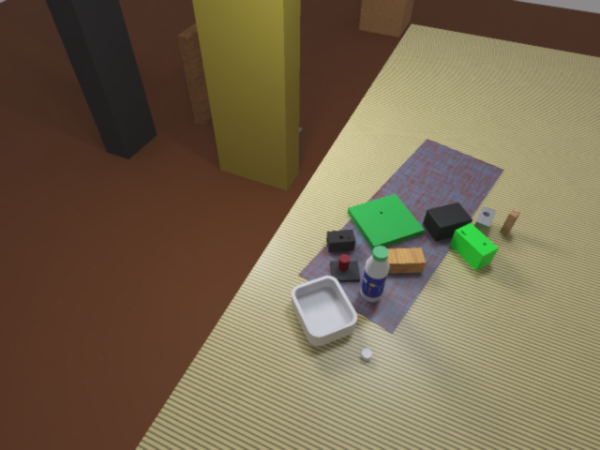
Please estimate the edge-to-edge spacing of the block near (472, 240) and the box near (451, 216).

Around 0.010 m

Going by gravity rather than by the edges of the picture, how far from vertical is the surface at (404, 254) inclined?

Around 90°

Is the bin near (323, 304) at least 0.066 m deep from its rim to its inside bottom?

No

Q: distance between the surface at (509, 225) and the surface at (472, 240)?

Around 0.130 m

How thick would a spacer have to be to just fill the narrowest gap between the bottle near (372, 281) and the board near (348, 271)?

Around 0.012 m

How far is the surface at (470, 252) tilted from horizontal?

Around 89°

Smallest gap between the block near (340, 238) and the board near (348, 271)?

Around 0.032 m

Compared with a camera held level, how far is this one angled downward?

Around 47°

